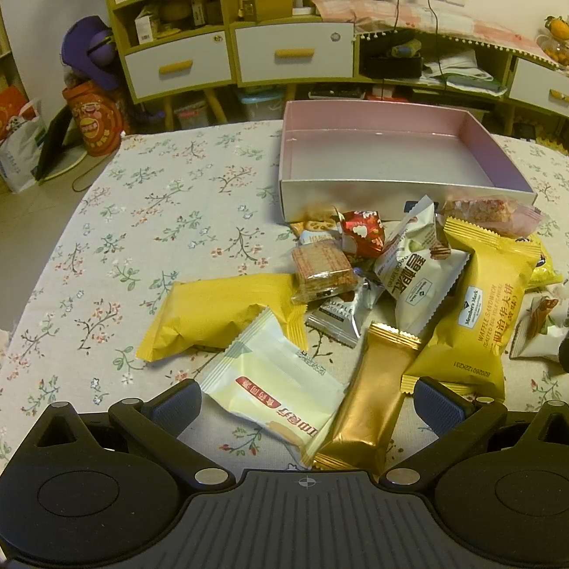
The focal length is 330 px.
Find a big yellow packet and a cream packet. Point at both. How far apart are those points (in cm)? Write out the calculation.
Big yellow packet: pixel (469, 340), depth ≈ 17.3 cm
Cream packet: pixel (265, 380), depth ≈ 18.6 cm
Difference in the image plane ≈ 12.1 cm
Depth difference = 18.6 - 17.3 = 1.3 cm
Total distance = sqrt(difference in the image plane^2 + depth difference^2) = sqrt(12.1^2 + 1.3^2) = 12.2 cm
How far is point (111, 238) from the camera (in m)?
0.308
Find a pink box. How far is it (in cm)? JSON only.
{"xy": [347, 155], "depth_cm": 36.4}
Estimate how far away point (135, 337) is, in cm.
24.0
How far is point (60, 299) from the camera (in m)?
0.264
